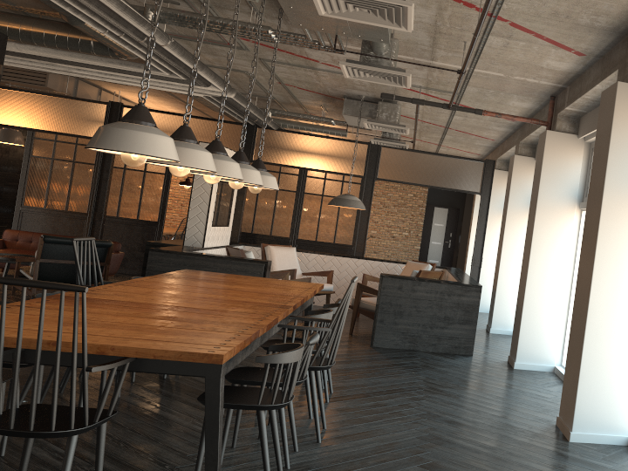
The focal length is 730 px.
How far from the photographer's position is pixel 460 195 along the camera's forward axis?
19.8 meters

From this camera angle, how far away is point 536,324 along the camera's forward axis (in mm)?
7749

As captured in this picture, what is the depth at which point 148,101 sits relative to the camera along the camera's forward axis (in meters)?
15.5

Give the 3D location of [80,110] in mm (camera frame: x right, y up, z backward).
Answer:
(-3372, 1948, -13228)

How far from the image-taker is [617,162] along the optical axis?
16.2 feet

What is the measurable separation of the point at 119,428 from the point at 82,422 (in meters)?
1.66

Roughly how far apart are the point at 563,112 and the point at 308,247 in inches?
277

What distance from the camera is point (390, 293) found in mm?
8527

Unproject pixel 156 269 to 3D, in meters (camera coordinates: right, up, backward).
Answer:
(-1.54, -0.36, -8.80)

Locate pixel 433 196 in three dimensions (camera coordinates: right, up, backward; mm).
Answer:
(3071, 1043, -19893)

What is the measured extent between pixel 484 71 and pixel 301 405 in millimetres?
3783

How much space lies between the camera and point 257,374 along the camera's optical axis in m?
4.50

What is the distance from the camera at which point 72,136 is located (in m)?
13.2

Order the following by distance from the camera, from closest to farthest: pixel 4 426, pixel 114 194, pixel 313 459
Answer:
pixel 4 426, pixel 313 459, pixel 114 194

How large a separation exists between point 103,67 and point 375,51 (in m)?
3.94

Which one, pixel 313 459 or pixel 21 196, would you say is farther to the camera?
pixel 21 196

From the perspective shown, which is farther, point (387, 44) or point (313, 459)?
point (387, 44)

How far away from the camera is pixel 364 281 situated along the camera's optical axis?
36.4 ft

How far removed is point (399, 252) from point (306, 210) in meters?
4.14

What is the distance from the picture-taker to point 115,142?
11.6 ft

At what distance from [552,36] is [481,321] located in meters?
7.01

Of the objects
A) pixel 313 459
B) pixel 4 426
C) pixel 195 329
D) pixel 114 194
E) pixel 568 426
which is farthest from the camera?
pixel 114 194

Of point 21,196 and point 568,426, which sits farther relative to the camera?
point 21,196
